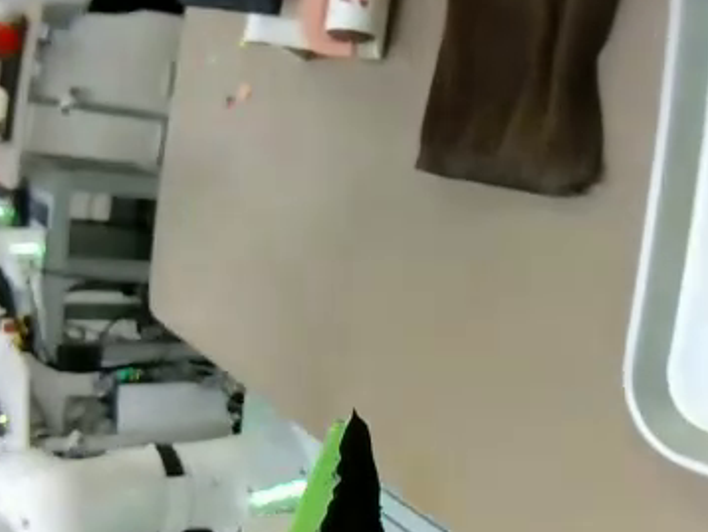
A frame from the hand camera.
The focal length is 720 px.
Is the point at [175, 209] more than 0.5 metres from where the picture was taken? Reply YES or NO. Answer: YES.
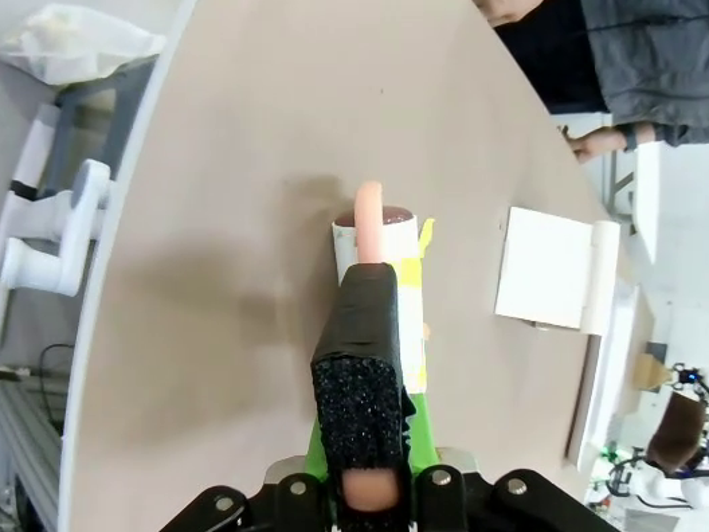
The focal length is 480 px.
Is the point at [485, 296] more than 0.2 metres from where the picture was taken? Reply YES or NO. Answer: YES.
